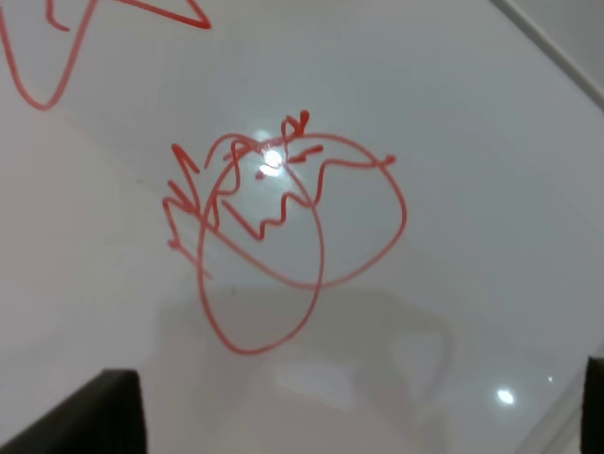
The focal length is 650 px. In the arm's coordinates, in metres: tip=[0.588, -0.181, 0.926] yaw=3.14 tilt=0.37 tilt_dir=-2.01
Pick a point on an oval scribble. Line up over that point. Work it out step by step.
Oval scribble: at (283, 230)
Going straight down, the gripper lands at: (273, 269)
Offset right in the picture ≈ 0.005 m
Offset up in the picture ≈ 0.018 m
Picture right, in the arm's axes = (cos(yaw), sin(yaw)) = (cos(3.14), sin(3.14)) = (-1.000, 0.002)
Picture up, in the arm's axes = (-sin(yaw), cos(yaw)) = (-0.002, -1.000)
Move = offset right × picture right + offset up × picture up = 0.005 × (-1.000, 0.002) + 0.018 × (-0.002, -1.000) = (-0.005, -0.018) m
Target = tip + move = (0.588, -0.181) + (-0.005, -0.018) = (0.583, -0.199) m
Distance to move = √((-0.005)² + (-0.018)²) = 0.019 m
Lined up before moving (within 0.02 m)? 0.019 < 0.02, so yes
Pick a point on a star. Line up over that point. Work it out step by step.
Star: at (64, 27)
Going straight down, the gripper lands at: (273, 269)
Offset right in the picture ≈ -0.088 m
Offset up in the picture ≈ 0.106 m
Picture right, in the arm's axes = (cos(yaw), sin(yaw)) = (cos(3.14), sin(3.14)) = (-1.000, 0.002)
Picture up, in the arm's axes = (-sin(yaw), cos(yaw)) = (-0.002, -1.000)
Move = offset right × picture right + offset up × picture up = -0.088 × (-1.000, 0.002) + 0.106 × (-0.002, -1.000) = (0.088, -0.106) m
Target = tip + move = (0.588, -0.181) + (0.088, -0.106) = (0.676, -0.287) m
Distance to move = √(0.088² + (-0.106)²) = 0.138 m
Lined up before moving (within 0.02 m)? 0.138 ≥ 0.02, so no
